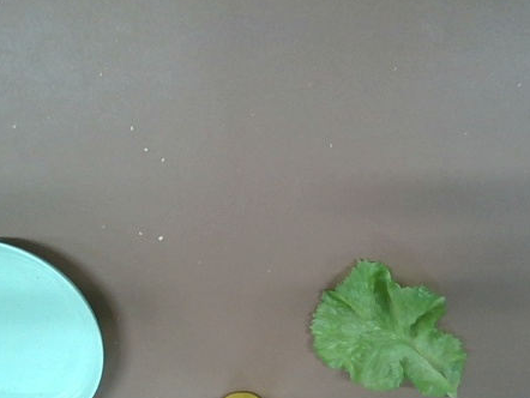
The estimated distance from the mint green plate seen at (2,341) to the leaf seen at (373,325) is 35.0 centimetres.
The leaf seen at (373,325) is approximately 10.9 centimetres in width.
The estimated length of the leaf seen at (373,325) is 16.0 centimetres.
